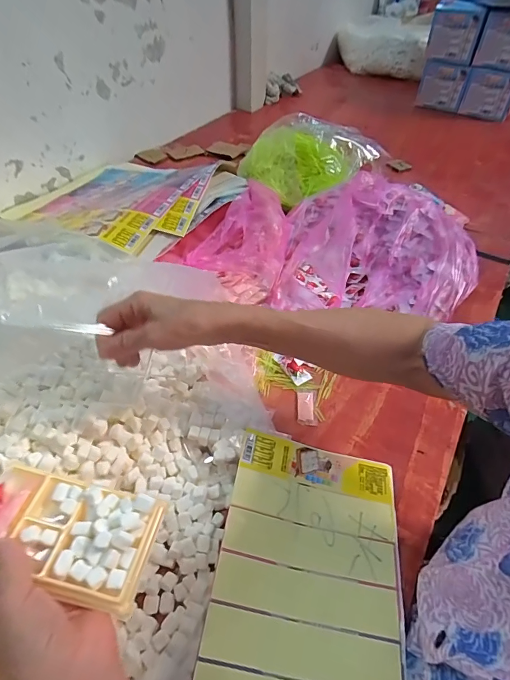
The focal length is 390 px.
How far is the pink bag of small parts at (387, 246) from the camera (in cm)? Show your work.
Edges: (285, 256), (477, 256)
Real size ≈ 32.0 cm
Size in the image = 477 − 285 = 192 px
Depth = focal length × real size ÷ size in the image = 390 × 32.0 ÷ 192 = 65.0 cm
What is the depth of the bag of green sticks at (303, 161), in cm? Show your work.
Edges: (237, 173), (387, 154)
Real size ≈ 29.2 cm
Size in the image = √((387 − 237)² + (173 − 154)²) = 151 px
Depth = focal length × real size ÷ size in the image = 390 × 29.2 ÷ 151 = 75.4 cm
